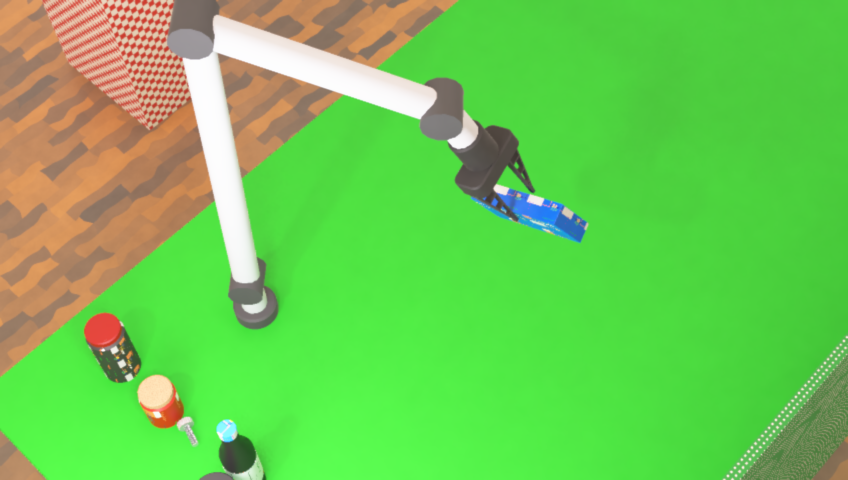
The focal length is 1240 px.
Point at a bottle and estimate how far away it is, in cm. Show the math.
Pixel: (238, 454)
Endpoints: (220, 460), (253, 446)
Apparent size = sqrt((253 - 220)^2 + (460 - 446)^2) = 36 px
Real size: about 5.8 cm
Depth = focal length * real size / apparent size = 1240 * 5.8 / 36 = 199.8 cm
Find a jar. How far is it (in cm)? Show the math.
Pixel: (160, 401)
Endpoints: (144, 410), (177, 393)
Apparent size = sqrt((177 - 144)^2 + (410 - 393)^2) = 37 px
Real size: about 6.3 cm
Depth = focal length * real size / apparent size = 1240 * 6.3 / 37 = 211.1 cm
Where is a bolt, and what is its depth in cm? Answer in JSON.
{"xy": [187, 427], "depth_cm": 222.6}
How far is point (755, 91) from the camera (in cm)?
260.2
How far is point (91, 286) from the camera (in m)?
3.278
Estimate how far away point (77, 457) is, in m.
2.225
